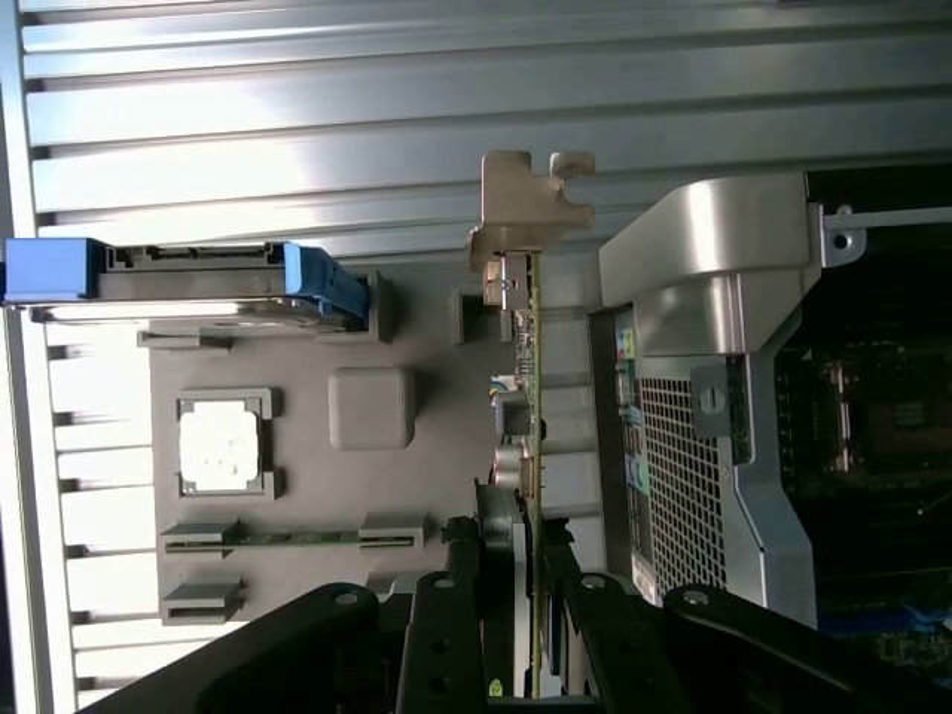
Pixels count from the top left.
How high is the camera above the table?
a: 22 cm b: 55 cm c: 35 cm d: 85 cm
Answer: c
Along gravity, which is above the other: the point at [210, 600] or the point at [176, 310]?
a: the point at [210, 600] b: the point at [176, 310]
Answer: b
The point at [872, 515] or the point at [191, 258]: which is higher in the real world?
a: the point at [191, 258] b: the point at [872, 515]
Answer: a
